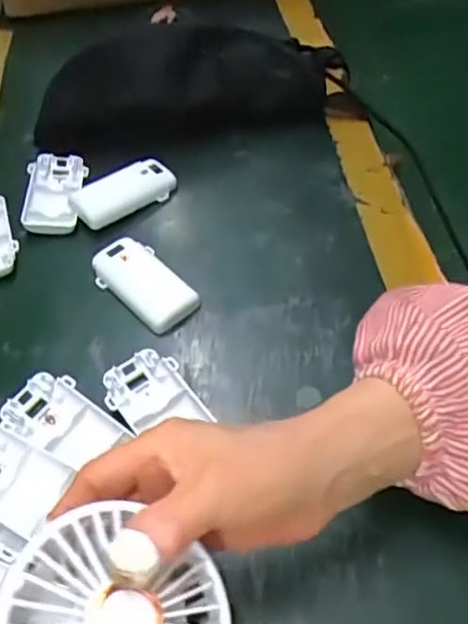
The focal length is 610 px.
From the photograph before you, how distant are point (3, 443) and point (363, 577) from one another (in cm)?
23.0

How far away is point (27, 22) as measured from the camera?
2.687ft

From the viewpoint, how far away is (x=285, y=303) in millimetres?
459

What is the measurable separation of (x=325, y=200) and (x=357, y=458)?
0.299m

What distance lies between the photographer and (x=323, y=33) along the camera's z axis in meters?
0.752

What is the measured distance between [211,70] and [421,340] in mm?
382

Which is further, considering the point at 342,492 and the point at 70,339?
the point at 70,339

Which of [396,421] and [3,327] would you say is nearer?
[396,421]

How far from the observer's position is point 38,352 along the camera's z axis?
0.446m

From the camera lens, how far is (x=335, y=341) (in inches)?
17.10

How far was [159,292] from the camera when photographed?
46.4 cm

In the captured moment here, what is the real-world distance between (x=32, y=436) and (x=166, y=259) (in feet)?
0.563

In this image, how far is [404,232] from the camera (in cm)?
51.0

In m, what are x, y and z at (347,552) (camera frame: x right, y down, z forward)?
(0.064, 0.135, 0.347)

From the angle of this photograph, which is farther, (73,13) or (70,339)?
(73,13)

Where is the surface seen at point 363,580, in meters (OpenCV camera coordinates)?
(0.071, 0.146, 0.337)

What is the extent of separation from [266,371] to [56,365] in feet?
0.499

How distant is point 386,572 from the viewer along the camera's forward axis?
0.339 metres

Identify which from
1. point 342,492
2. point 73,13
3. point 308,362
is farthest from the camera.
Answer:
point 73,13

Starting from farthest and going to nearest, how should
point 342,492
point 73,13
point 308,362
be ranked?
point 73,13
point 308,362
point 342,492

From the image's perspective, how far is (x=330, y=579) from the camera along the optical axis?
1.106 ft

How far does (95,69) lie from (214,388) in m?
0.334

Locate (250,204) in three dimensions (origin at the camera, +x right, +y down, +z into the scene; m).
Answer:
(0.014, -0.095, 0.528)
